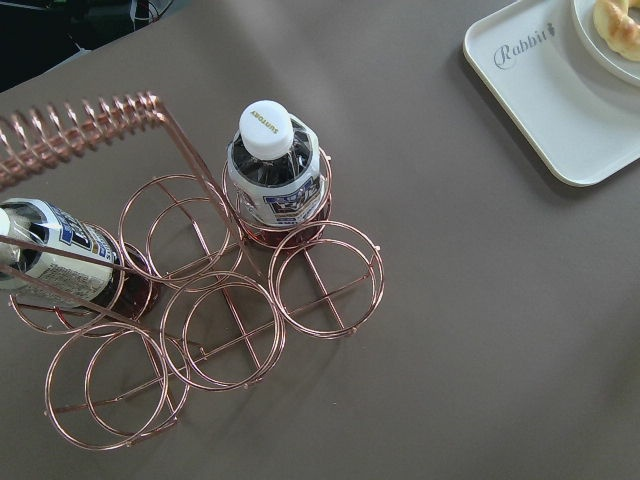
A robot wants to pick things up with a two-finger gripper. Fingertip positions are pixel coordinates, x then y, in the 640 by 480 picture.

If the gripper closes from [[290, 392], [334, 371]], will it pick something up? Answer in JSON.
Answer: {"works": false, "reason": "misses"}

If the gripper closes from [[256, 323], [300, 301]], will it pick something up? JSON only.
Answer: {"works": true}

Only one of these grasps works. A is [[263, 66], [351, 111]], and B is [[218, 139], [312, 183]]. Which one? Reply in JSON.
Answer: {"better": "B", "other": "misses"}

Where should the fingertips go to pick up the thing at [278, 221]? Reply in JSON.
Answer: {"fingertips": [[207, 170], [339, 146]]}

